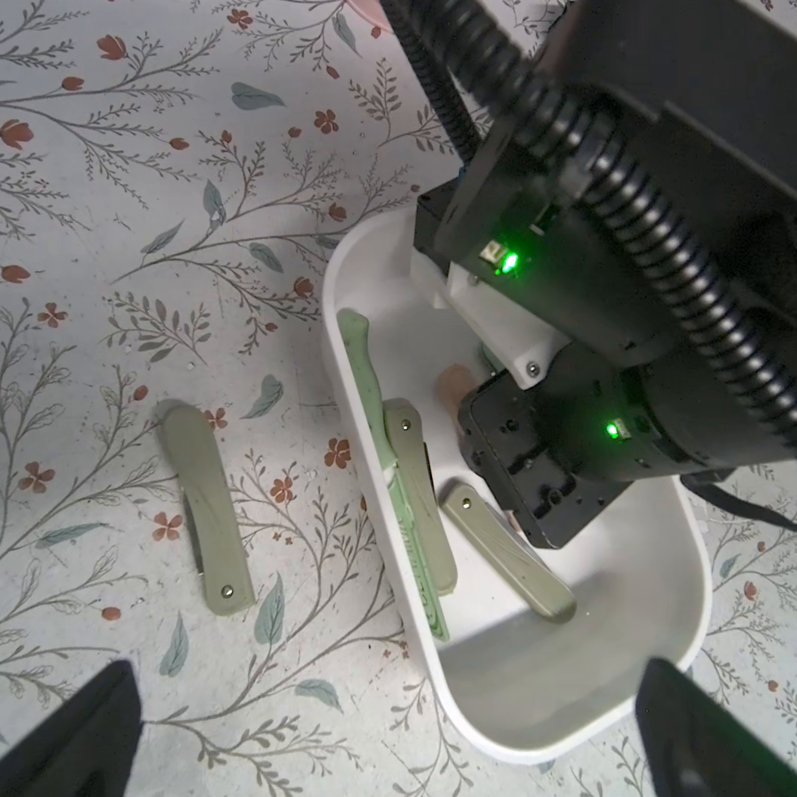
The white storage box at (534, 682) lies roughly 8.4 in from the fingertips.
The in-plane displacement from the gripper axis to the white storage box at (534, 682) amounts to 3.1 in right and 6.4 in down.
